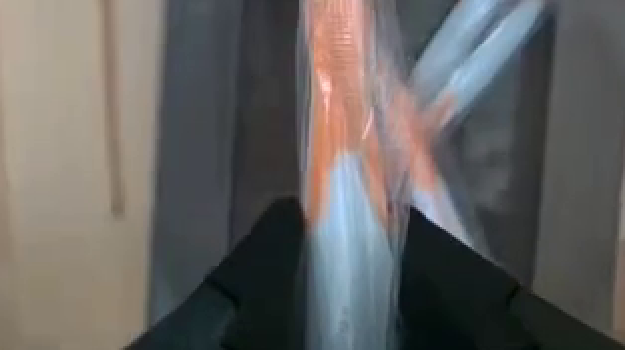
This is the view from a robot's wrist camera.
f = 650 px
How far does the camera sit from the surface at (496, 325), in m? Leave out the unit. 0.067
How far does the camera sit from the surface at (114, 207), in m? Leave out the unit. 0.261
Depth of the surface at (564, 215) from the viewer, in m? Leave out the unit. 0.253
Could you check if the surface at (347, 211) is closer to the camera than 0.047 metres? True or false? False.
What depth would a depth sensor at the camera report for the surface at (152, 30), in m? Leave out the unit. 0.251
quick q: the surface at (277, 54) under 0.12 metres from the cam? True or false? False.
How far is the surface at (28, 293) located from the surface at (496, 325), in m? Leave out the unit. 0.245
